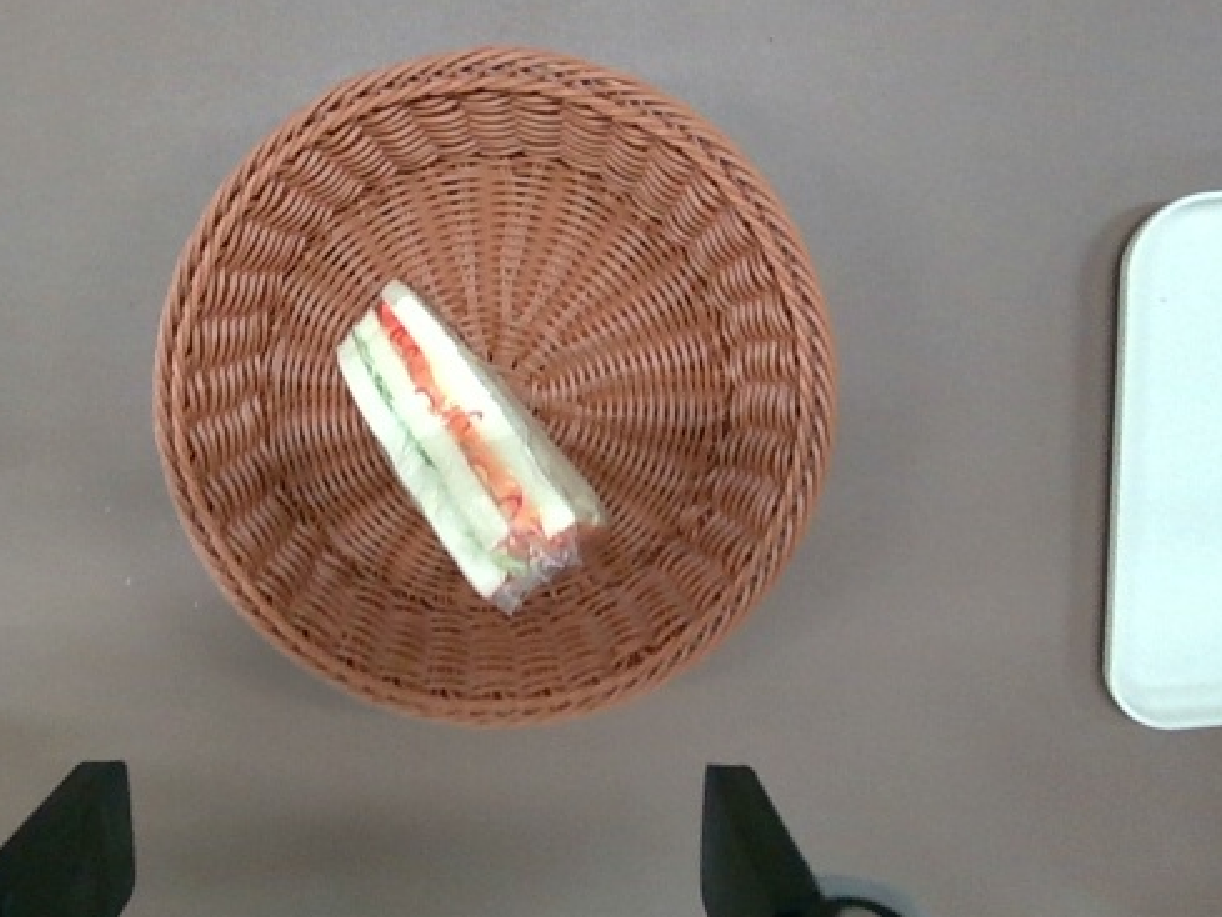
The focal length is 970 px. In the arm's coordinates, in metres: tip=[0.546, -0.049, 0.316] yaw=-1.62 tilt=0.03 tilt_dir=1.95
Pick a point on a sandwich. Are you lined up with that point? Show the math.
Sandwich: pixel (468, 451)
Spot straight below the gripper: (473, 514)
Offset right in the picture ≈ -0.003 m
Offset up in the picture ≈ 0.020 m
Picture right, in the arm's axes = (cos(yaw), sin(yaw)) = (cos(-1.62), sin(-1.62)) = (-0.049, -0.999)
Picture up, in the arm's axes = (-sin(yaw), cos(yaw)) = (0.999, -0.049)
Move = offset right × picture right + offset up × picture up = -0.003 × (-0.049, -0.999) + 0.020 × (0.999, -0.049) = (0.020, 0.002) m
New position = tip + move = (0.546, -0.049) + (0.020, 0.002) = (0.566, -0.047) m
Distance to move = √(0.020² + 0.002²) = 0.02010 m
Lined up (within 0.02 m)? 0.02010 ≥ 0.02, so no
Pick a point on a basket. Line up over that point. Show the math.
Basket: pixel (693, 233)
Spot straight below the gripper: (473, 514)
Offset right in the picture ≈ 0.095 m
Offset up in the picture ≈ 0.105 m
Picture right, in the arm's axes = (cos(yaw), sin(yaw)) = (cos(-1.62), sin(-1.62)) = (-0.049, -0.999)
Picture up, in the arm's axes = (-sin(yaw), cos(yaw)) = (0.999, -0.049)
Move = offset right × picture right + offset up × picture up = 0.095 × (-0.049, -0.999) + 0.105 × (0.999, -0.049) = (0.100, -0.100) m
New position = tip + move = (0.546, -0.049) + (0.100, -0.100) = (0.646, -0.149) m
Distance to move = √(0.100² + (-0.100)²) = 0.141 m
Lined up already (within 0.02 m)? 0.141 ≥ 0.02, so no
